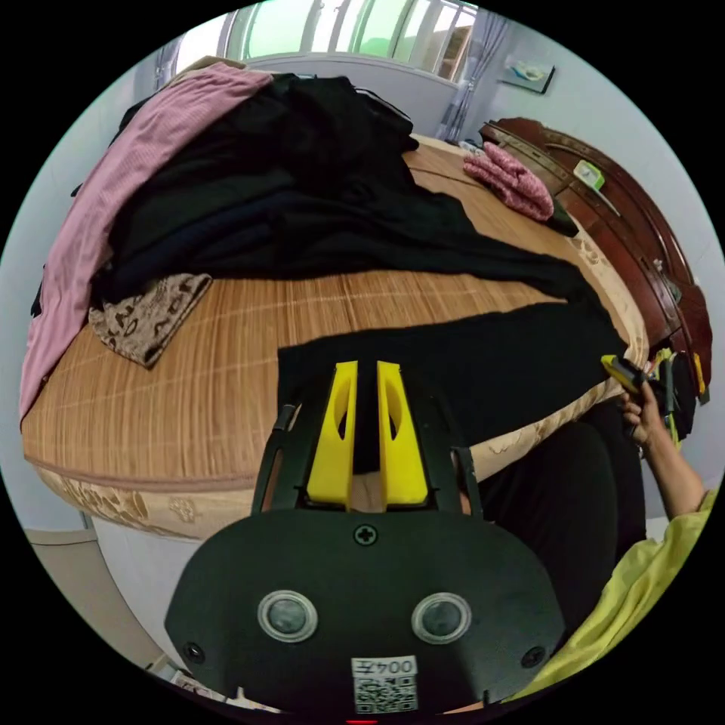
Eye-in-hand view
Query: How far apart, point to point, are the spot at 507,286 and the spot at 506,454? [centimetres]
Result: Straight line: 41.3 centimetres.
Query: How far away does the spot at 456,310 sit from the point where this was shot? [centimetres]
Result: Estimated at 38.5 centimetres.
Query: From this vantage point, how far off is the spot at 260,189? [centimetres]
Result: The camera is 28.4 centimetres from the spot at 260,189.
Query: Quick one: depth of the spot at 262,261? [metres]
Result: Close to 0.314 metres.
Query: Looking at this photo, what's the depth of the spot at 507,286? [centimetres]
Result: That's 45.9 centimetres.
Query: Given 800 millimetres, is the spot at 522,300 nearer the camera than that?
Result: Yes.
